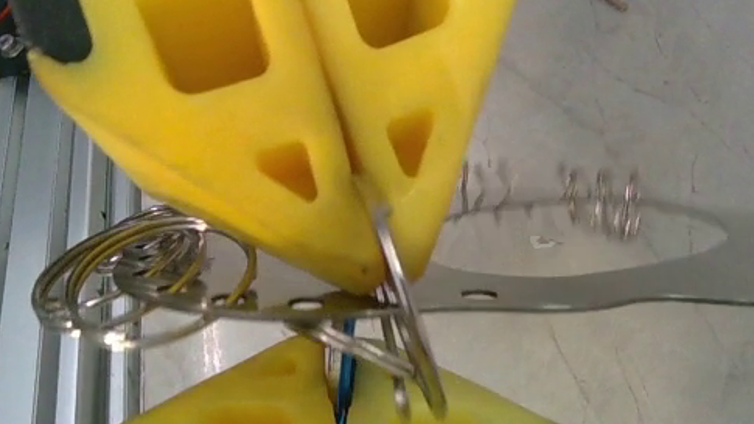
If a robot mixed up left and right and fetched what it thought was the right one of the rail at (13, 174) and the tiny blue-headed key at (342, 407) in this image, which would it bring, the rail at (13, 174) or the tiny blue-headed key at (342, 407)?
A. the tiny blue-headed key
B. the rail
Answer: B
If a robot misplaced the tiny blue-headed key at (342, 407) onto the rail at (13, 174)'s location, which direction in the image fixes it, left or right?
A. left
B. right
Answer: B
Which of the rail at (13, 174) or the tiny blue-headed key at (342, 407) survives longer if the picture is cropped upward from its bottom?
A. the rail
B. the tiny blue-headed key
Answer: A
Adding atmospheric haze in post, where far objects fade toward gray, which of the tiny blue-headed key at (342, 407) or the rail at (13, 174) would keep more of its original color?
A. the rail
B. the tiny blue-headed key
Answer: B
